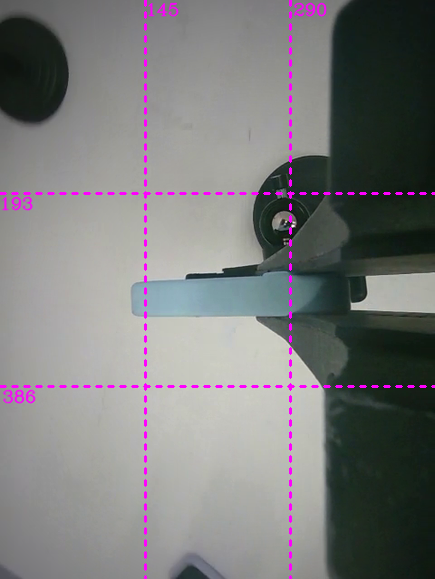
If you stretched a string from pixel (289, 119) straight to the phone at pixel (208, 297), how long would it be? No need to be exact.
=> 29 centimetres
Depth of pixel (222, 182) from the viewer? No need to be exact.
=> 37 centimetres
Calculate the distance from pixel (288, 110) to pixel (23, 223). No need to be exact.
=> 36 centimetres
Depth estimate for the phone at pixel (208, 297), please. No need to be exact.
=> 11 centimetres
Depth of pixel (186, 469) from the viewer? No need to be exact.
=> 47 centimetres
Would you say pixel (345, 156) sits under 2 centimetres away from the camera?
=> No
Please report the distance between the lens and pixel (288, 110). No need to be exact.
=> 33 centimetres
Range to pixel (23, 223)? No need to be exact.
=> 46 centimetres
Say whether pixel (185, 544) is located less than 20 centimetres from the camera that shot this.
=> No
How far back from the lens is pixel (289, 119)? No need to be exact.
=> 33 centimetres
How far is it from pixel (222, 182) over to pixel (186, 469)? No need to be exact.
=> 37 centimetres
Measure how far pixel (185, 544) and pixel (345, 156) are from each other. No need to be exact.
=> 60 centimetres
